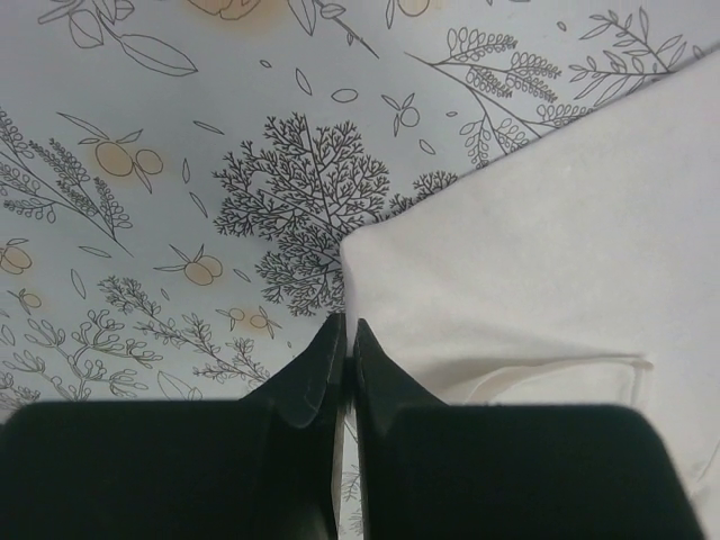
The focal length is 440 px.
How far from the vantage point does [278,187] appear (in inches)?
5.61

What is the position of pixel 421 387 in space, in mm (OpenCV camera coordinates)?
(13, 22, 84)

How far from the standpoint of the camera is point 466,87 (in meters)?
0.124

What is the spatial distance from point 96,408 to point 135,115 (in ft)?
0.395

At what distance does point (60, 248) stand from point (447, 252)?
0.453 feet

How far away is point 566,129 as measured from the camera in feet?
0.429

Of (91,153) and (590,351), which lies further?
(590,351)

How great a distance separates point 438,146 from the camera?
0.441ft

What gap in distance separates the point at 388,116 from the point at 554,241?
0.238ft

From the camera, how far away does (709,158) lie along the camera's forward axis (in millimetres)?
135

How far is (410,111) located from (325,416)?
9.3 centimetres

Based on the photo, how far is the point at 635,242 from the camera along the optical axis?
0.152 meters

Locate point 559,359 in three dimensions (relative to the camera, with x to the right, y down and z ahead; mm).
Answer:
(88, 36, 185)

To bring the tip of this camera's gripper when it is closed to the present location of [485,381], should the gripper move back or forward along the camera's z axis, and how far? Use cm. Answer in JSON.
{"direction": "forward", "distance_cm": 4.0}

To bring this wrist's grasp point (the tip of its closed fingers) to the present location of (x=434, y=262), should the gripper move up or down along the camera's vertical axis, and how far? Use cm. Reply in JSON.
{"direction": "up", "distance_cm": 2.2}

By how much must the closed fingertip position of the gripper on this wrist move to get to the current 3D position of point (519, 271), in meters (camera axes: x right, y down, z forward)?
(0.062, -0.019, 0.008)

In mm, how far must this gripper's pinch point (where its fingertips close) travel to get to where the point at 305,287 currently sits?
27

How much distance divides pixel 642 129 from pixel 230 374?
7.01 inches

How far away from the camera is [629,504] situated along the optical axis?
2.8 centimetres

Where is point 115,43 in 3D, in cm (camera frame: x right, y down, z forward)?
(-6.4, -6.3, 11.8)

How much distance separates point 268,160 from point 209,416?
4.55 inches

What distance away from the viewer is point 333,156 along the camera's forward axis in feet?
0.448

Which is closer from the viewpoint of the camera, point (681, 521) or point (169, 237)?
point (681, 521)

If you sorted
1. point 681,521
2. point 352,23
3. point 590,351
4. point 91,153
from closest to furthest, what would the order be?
point 681,521 < point 352,23 < point 91,153 < point 590,351

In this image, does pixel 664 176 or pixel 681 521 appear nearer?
pixel 681 521

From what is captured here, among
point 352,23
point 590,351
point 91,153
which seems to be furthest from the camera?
point 590,351

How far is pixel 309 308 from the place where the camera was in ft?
0.566
